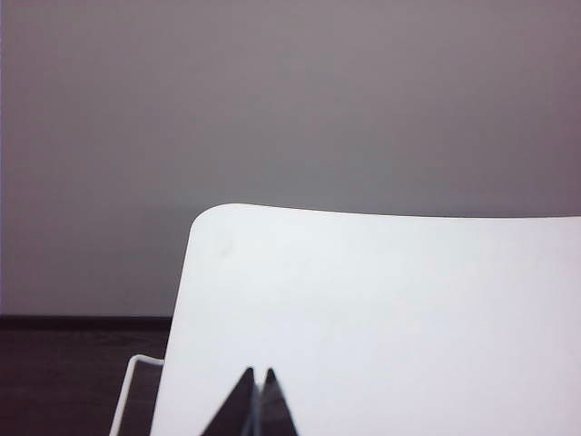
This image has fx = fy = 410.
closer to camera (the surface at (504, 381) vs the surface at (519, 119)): the surface at (504, 381)
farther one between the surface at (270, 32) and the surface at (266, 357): the surface at (270, 32)
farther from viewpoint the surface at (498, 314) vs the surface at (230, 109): the surface at (230, 109)
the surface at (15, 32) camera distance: 64.2 cm
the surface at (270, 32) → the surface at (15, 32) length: 39.8 cm
